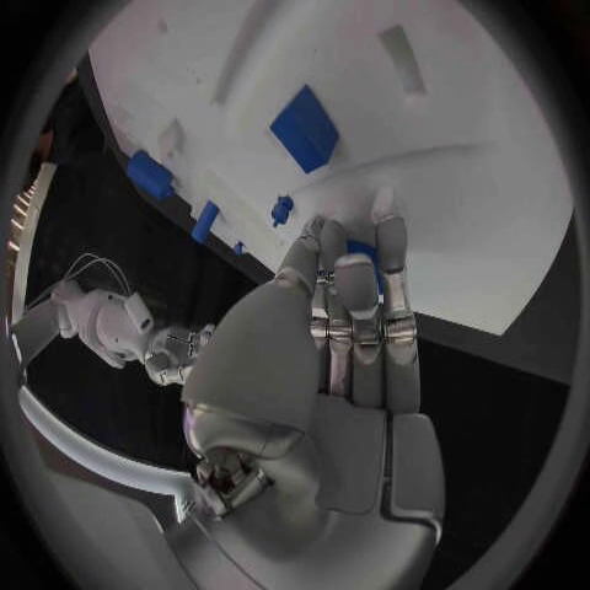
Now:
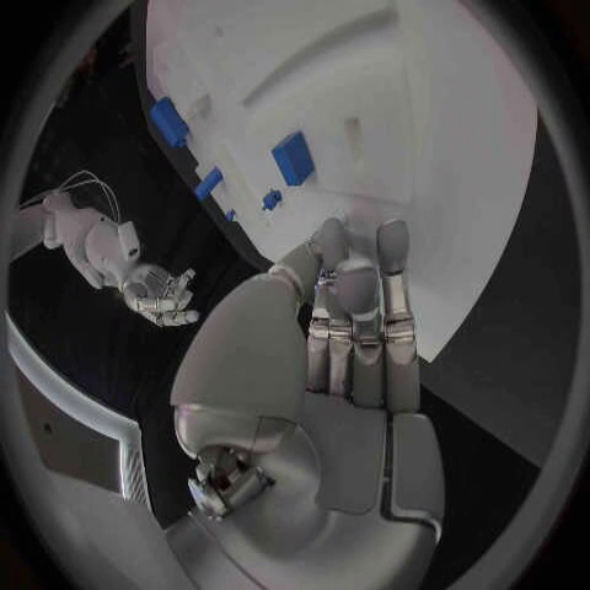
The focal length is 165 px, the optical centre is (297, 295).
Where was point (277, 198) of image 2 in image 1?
[288, 206]
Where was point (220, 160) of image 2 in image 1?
[211, 190]
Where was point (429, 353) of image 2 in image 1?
[498, 326]
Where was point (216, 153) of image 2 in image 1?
[205, 184]
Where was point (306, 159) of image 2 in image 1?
[324, 125]
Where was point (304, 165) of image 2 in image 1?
[323, 134]
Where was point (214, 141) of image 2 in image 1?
[199, 172]
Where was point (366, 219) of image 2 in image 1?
[421, 186]
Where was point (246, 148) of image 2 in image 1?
[235, 159]
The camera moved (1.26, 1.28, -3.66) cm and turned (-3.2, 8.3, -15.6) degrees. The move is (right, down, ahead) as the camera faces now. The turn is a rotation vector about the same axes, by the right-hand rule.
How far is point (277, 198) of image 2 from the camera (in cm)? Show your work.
Match in image 1: (288, 206)
Lens distortion: too large to triangulate
Depth by eye: about 15.2 cm
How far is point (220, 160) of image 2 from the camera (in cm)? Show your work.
Match in image 1: (211, 190)
Lens distortion: too large to triangulate
Depth by eye: about 15.8 cm
